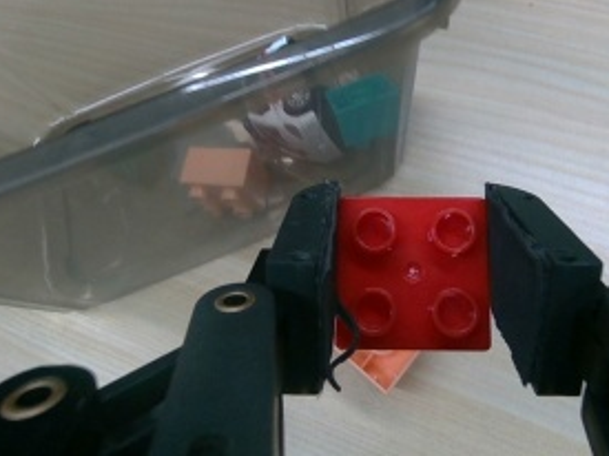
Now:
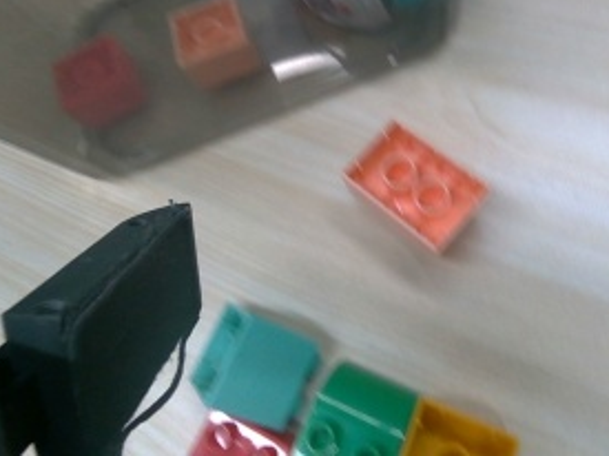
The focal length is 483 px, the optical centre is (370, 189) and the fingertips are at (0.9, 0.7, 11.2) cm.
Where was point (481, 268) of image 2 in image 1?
[429, 397]
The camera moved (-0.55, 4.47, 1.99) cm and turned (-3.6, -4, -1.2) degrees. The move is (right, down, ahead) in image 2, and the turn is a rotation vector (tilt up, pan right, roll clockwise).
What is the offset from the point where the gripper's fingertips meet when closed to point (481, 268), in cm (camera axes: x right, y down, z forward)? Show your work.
Same point in image 1: (429, 397)
Lens distortion: small
Corrected for the turn = (429, 397) rotated by (3.6, 4, 1.2) degrees = (458, 365)
Shift in y = 365 - 268 = 97 px
Pixels from centre = 365 - 189 = 176 px
Depth = (focal length * move down - pixels from centre * move ahead) / shift = (483 * 4.47 - 176 * 1.99) / 97 = (2159.01 - 350.24) / 97 = 1808.77 / 97 = 18.6 cm
Right of the camera = (x - centre x) * depth / focal length = (481 - 370) * 18.6 / 483 = 4.3 cm
Down from the camera = (y - centre y) * depth / focal length = (268 - 189) * 18.6 / 483 = 3.0 cm
From the fingertips = (right, down, depth) - fingertips = (4.3, 3.0, 18.6) - (0.9, 0.7, 11.2) = (3.4, 2.3, 7.4) cm
Between the fingers? no
